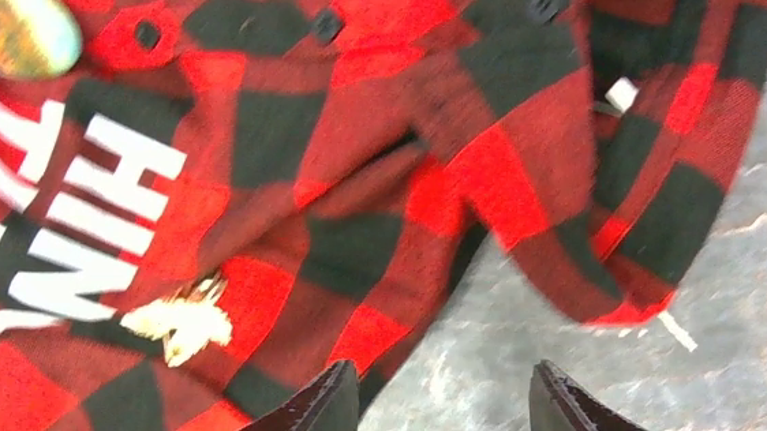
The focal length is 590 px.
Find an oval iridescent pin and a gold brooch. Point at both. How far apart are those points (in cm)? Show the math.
Oval iridescent pin: at (11, 22), depth ≈ 21.4 cm
Gold brooch: at (184, 319), depth ≈ 24.0 cm
Difference in the image plane ≈ 12.1 cm
Depth difference = 24.0 − 21.4 = 2.6 cm
Total distance = √(difference in the image plane² + depth difference²) = √(12.1² + 2.6²) = 12.4 cm
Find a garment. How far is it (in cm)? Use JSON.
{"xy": [296, 124], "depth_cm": 21.0}
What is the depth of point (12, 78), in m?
0.214
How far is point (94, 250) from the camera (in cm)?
22.2
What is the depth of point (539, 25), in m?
0.198
